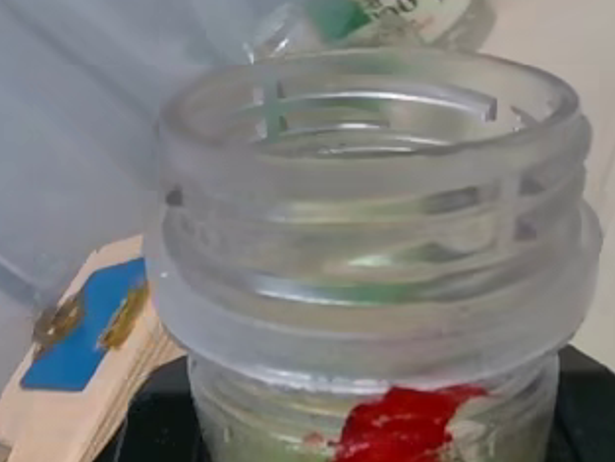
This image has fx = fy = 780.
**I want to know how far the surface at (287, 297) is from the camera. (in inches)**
That's 2.3 in.

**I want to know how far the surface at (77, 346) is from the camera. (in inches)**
That's 11.0 in.

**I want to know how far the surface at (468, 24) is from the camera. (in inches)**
That's 18.5 in.

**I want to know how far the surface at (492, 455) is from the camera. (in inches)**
That's 2.5 in.

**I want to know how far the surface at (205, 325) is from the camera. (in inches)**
That's 2.5 in.

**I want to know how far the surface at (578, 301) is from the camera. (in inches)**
That's 2.5 in.

